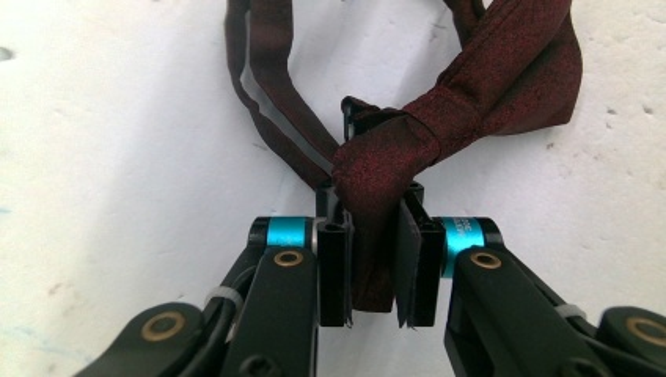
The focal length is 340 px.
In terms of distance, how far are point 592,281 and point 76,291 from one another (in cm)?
18.8

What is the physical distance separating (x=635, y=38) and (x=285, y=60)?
0.14 metres

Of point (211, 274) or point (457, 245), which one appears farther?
point (211, 274)

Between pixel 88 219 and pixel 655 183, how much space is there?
211 mm

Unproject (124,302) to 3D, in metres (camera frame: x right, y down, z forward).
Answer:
(-0.075, 0.041, 0.122)

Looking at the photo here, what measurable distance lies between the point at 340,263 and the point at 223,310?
0.088 feet

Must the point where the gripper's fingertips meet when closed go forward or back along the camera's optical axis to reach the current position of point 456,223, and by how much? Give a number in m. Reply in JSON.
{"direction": "back", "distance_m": 0.036}

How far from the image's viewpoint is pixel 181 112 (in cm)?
12.7

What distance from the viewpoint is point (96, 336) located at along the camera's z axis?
0.12m

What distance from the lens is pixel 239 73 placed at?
12.1 cm

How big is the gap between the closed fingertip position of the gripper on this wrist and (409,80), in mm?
54

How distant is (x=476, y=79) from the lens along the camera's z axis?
86mm

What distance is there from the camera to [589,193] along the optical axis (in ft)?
0.41

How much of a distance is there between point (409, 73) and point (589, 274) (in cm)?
10.0

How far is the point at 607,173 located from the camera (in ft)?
0.42

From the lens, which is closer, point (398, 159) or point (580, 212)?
point (398, 159)

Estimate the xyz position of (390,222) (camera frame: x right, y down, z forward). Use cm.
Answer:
(1.5, 0.9, 8.9)

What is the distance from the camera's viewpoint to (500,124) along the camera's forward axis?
0.09 metres

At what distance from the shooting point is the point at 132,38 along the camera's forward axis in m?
0.13

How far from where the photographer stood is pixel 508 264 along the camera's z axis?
6.5 centimetres

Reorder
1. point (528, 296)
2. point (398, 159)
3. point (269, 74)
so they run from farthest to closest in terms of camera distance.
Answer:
1. point (269, 74)
2. point (398, 159)
3. point (528, 296)

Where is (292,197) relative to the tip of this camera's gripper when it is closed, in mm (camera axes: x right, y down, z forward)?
(-24, -4, 10)

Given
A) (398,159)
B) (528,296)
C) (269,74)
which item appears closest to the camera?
(528,296)

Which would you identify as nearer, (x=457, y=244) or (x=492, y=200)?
(x=457, y=244)

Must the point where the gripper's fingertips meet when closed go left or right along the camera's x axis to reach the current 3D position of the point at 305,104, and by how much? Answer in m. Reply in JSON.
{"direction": "left", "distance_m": 0.019}

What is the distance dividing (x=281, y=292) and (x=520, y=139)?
11.2 centimetres

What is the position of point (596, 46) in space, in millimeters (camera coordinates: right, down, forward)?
(102, -55, 131)
